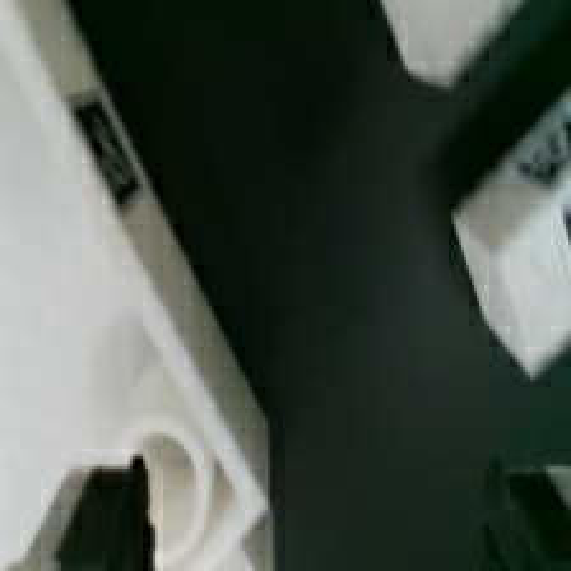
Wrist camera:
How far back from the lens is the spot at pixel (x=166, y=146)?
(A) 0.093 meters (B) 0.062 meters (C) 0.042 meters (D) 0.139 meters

D

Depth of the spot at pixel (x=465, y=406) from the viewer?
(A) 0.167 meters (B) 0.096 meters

A

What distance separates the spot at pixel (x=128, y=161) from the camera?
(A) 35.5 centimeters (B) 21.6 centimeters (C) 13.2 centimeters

C

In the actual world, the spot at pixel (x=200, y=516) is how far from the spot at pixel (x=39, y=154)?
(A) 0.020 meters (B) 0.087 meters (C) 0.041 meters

B

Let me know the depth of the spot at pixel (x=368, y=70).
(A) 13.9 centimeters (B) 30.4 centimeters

A

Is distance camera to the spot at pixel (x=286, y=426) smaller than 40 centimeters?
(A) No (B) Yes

B

